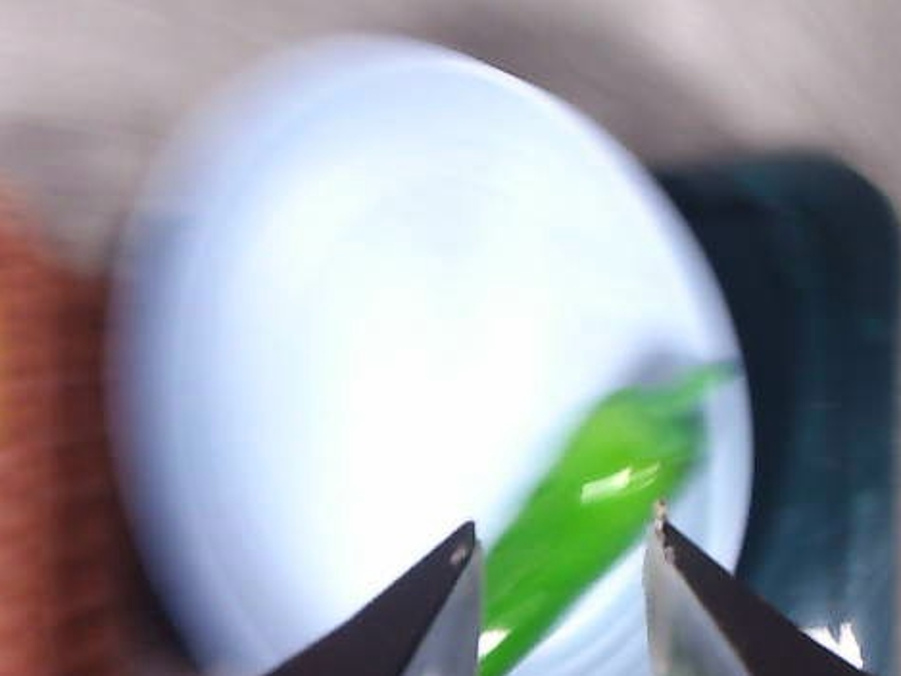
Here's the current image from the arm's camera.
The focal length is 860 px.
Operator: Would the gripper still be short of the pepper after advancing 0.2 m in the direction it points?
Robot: No.
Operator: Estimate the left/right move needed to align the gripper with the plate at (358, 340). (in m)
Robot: Left 0.065 m.
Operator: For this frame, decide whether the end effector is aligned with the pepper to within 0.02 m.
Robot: No.
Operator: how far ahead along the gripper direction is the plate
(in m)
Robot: About 0.152 m.
